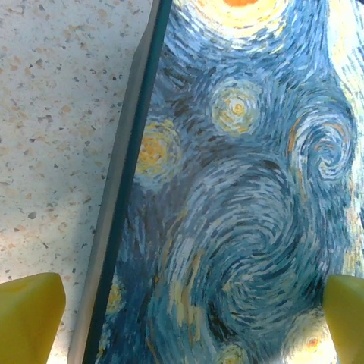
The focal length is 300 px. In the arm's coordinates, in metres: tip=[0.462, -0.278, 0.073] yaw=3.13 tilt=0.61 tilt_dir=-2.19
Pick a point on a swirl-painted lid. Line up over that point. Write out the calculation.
Swirl-painted lid: pixel (249, 174)
Spot straight below the gripper: (192, 290)
Gap right in the image ≈ 0.011 m
Gap up in the image ≈ 0.036 m
Image right, in the arm's axes = (cos(yaw), sin(yaw)) = (cos(3.13), sin(3.13)) = (-1.000, 0.012)
Image up, in the arm's axes = (-sin(yaw), cos(yaw)) = (-0.012, -1.000)
Move = gap right × image right + gap up × image up = 0.011 × (-1.000, 0.012) + 0.036 × (-0.012, -1.000) = (-0.011, -0.036) m
Goal = tip + move = (0.462, -0.278) + (-0.011, -0.036) = (0.451, -0.314) m
Distance to move = √((-0.011)² + (-0.036)²) = 0.038 m
Lined up already (within 0.02 m)? 0.038 ≥ 0.02, so no
